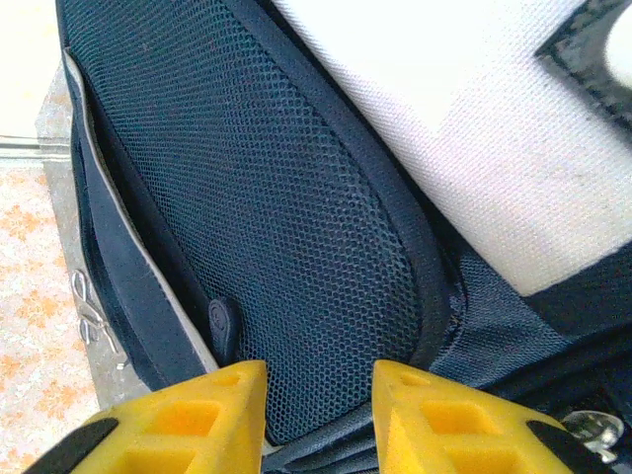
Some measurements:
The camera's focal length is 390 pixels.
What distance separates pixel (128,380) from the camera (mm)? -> About 455 mm
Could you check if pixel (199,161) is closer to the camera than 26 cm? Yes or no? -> Yes
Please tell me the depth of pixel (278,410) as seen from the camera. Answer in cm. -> About 12 cm
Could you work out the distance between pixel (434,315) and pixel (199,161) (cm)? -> About 9 cm
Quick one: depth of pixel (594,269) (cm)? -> About 6 cm
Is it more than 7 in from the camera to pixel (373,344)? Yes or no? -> No
